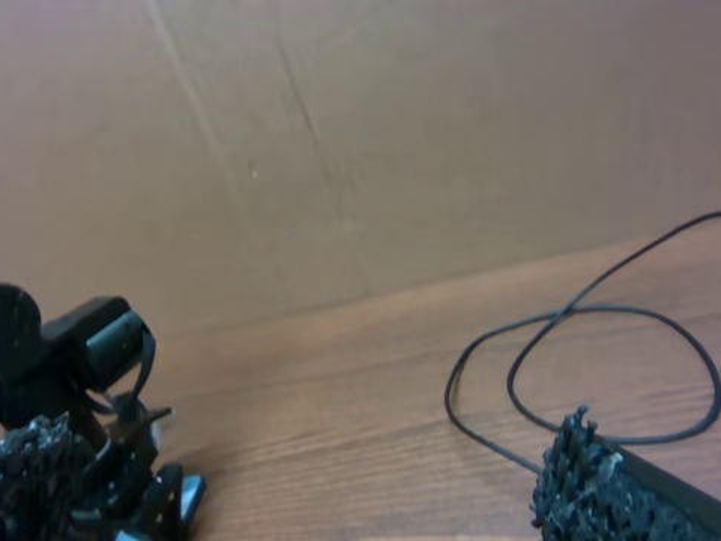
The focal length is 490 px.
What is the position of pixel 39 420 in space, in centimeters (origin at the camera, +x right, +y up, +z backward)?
(-22.8, -10.6, -32.5)

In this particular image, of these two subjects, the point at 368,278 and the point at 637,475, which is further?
the point at 368,278

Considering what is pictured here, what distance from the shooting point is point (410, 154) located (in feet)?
2.011

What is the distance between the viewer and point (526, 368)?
0.485m

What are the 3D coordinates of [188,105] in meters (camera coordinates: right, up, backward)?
(-0.227, 0.217, -0.623)

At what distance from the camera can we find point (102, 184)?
0.695 meters

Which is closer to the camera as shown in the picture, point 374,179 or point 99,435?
point 99,435

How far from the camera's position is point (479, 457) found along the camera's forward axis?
412 mm

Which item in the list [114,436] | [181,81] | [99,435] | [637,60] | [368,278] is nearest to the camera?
[99,435]

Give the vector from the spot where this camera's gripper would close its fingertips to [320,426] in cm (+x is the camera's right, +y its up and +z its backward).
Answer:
(-3.3, -12.8, -41.4)

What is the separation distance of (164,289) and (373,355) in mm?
390

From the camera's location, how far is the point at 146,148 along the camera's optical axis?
2.163 feet

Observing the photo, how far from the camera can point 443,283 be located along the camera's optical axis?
2.218 feet

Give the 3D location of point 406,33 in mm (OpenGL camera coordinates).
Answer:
(51, 266, -552)

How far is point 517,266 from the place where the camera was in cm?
64.6

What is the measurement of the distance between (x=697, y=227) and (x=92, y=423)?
66.3 centimetres

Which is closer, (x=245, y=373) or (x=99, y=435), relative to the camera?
(x=99, y=435)

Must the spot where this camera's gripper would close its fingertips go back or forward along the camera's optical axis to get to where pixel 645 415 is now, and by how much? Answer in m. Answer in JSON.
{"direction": "forward", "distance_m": 0.304}

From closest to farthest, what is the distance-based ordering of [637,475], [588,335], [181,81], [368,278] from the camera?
[637,475], [588,335], [181,81], [368,278]

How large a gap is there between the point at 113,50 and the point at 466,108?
45.5 centimetres

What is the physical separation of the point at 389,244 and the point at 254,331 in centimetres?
24.8

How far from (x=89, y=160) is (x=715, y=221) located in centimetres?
81.3

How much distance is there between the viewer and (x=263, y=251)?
0.711 meters

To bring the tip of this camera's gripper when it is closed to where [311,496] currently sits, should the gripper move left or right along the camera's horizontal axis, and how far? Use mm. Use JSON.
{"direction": "left", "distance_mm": 35}

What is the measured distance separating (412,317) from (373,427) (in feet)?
0.594

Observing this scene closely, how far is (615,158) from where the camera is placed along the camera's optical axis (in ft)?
1.907

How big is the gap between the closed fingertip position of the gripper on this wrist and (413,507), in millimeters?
338
